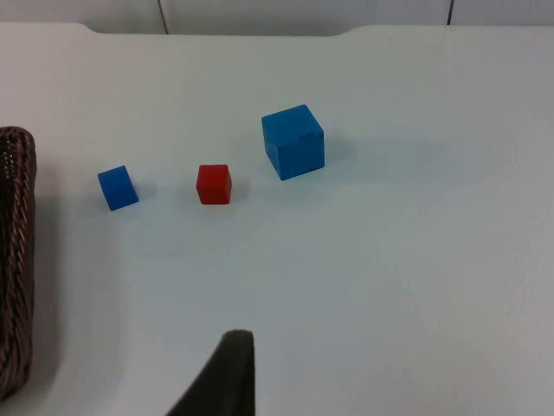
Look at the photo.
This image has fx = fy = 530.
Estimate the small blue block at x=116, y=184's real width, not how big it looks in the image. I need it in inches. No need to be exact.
1 inch
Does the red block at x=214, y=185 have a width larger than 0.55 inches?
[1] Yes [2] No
[1] Yes
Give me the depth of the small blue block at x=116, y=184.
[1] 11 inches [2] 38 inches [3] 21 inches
[3] 21 inches
